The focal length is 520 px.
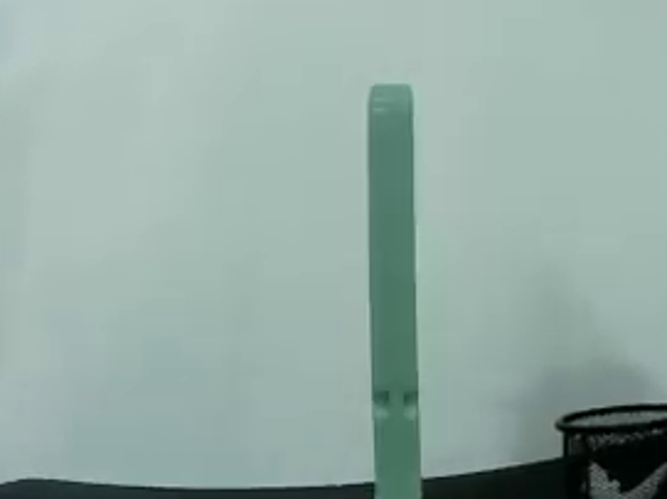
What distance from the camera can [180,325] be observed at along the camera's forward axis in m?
0.583

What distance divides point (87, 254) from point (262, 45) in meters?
0.347

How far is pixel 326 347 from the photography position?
1.930ft

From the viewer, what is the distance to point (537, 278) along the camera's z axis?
617mm

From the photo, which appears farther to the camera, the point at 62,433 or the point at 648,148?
the point at 648,148

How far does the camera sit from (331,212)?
61.7 cm

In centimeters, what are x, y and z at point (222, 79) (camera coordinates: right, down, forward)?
(-14.7, -21.9, 64.0)

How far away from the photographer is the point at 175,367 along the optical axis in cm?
57.4

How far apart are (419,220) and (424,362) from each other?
171 mm

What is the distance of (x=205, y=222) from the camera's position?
0.606 metres

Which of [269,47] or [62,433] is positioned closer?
[62,433]

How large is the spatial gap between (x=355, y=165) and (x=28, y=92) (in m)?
0.481

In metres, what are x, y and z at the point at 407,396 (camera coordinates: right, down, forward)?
(0.013, 0.026, 0.089)

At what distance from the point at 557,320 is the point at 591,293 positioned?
0.211ft

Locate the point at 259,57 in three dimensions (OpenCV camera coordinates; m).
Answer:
(-0.102, -0.251, 0.648)

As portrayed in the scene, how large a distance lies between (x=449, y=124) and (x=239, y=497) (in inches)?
20.23

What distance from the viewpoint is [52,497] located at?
459 millimetres

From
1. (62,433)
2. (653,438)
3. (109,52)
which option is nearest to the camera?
(653,438)

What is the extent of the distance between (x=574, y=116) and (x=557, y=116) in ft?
0.096

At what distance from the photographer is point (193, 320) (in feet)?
1.919

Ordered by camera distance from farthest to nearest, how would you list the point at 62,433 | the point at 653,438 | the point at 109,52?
the point at 109,52
the point at 62,433
the point at 653,438

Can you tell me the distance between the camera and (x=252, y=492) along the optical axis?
20.80 inches

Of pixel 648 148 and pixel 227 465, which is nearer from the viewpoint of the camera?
pixel 227 465
